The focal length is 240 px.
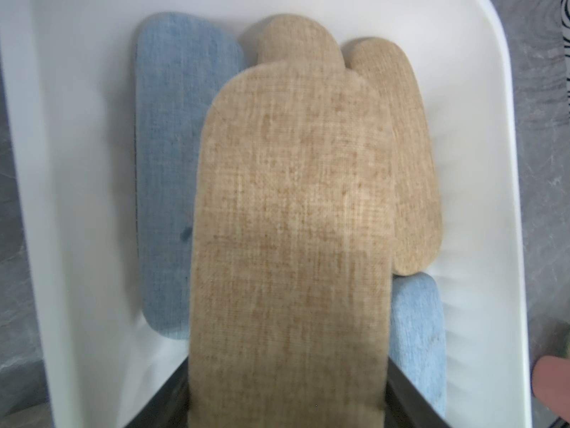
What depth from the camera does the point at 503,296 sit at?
169mm

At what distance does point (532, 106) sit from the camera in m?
0.29

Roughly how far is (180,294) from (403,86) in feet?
0.61

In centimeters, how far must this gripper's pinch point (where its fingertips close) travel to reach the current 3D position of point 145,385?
8.0

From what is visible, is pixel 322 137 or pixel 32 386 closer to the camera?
pixel 322 137

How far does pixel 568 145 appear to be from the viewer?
32.6cm

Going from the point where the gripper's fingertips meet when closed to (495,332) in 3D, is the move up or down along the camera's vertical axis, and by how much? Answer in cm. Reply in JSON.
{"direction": "down", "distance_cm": 3.1}

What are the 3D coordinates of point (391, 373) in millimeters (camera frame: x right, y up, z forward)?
(31, -44, 69)

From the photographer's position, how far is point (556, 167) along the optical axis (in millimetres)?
315

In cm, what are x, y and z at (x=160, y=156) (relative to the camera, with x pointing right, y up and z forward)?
(-5.8, 2.5, 11.2)

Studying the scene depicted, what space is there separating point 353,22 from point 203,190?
149 millimetres

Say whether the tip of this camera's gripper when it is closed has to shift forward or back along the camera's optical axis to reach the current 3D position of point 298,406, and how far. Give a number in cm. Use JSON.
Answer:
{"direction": "back", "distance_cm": 2.8}

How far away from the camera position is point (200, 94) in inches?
4.69

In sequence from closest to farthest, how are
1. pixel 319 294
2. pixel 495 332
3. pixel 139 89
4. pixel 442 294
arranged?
pixel 319 294, pixel 139 89, pixel 495 332, pixel 442 294

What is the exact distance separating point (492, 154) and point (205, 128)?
0.633ft

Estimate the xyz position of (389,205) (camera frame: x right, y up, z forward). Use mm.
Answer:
(30, 2, 68)

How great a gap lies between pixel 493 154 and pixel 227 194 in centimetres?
19.0

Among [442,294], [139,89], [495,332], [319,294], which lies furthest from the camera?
[442,294]

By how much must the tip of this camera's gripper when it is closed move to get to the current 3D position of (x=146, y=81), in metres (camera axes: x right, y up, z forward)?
(-0.065, 0.108, 0.016)

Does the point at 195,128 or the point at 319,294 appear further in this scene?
the point at 195,128

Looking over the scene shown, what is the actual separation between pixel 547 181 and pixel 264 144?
422 millimetres

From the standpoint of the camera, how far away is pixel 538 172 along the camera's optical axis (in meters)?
0.30

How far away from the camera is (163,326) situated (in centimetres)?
11.7

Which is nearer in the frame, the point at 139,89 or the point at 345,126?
the point at 345,126

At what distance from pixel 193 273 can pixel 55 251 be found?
43 millimetres

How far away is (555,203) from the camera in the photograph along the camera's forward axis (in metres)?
0.32

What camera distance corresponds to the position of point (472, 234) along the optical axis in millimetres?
183
